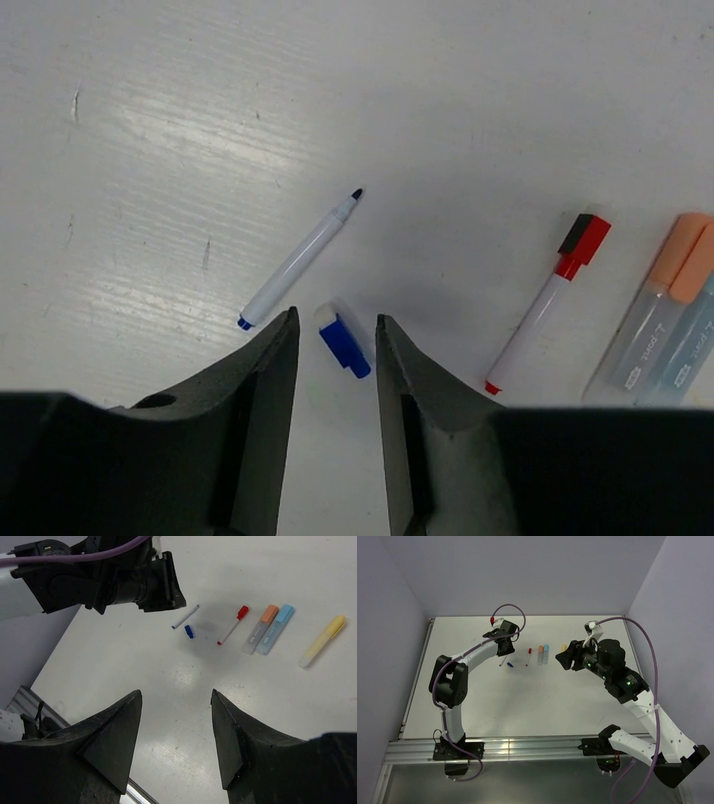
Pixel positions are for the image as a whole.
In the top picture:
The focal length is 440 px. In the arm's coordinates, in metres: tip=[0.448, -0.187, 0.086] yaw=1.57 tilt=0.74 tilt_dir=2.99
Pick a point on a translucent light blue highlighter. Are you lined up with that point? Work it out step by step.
Translucent light blue highlighter: pixel (698, 335)
Spot straight below the gripper: (326, 283)
Gap right in the image ≈ 0.196 m
Gap up in the image ≈ -0.028 m
Image right, in the arm's axes = (cos(yaw), sin(yaw)) = (cos(1.57), sin(1.57)) = (0.001, 1.000)
Image up, in the arm's axes = (-sin(yaw), cos(yaw)) = (-1.000, 0.001)
Move = gap right × image right + gap up × image up = 0.196 × (0.001, 1.000) + (-0.028) × (-1.000, 0.001) = (0.028, 0.196) m
New position = tip + move = (0.448, -0.187) + (0.028, 0.196) = (0.476, 0.009) m
Length of the move = √(0.028² + 0.196²) = 0.198 m
Lined up (within 0.02 m)? 0.198 ≥ 0.02, so no
